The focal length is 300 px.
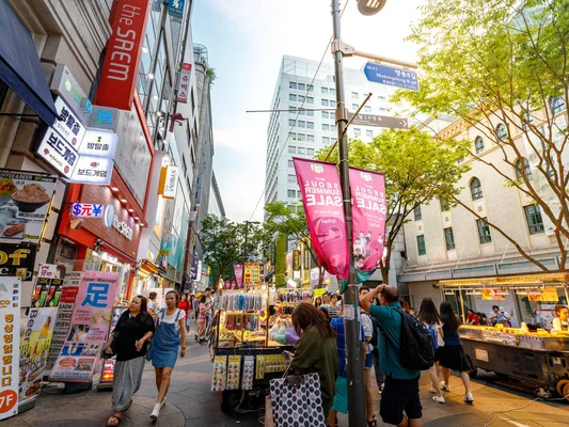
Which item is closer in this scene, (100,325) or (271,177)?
(100,325)

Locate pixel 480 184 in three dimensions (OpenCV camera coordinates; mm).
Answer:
(14013, -2089, 21438)

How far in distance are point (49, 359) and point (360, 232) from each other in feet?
23.1

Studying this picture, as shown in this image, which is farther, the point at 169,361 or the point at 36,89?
the point at 169,361

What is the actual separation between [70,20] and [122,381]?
6.44m

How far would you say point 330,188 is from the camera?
447 centimetres

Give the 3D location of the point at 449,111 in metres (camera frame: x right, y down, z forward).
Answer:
(5.81, -3.58, 10.55)

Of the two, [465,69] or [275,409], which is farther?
[465,69]

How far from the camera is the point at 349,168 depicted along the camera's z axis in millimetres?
4767

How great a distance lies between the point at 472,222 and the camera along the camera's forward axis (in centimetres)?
2162

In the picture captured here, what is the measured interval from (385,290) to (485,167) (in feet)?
71.4

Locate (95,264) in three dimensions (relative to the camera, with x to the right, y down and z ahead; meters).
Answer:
(-5.67, 1.52, 9.02)

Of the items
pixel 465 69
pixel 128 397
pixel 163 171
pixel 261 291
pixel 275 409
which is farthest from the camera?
pixel 163 171

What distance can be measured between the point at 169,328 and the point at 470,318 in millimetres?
11960

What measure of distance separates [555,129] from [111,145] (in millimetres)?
21670

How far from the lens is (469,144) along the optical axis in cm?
1278

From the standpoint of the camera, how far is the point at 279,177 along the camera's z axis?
50.3 m

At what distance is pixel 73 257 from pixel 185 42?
20749 millimetres

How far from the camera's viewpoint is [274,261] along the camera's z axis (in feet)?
162

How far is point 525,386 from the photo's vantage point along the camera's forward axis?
298 inches

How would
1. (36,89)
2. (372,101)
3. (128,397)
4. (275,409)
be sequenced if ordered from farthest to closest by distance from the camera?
(372,101) → (128,397) → (36,89) → (275,409)

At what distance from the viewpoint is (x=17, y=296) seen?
140 inches

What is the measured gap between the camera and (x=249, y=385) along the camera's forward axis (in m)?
5.05
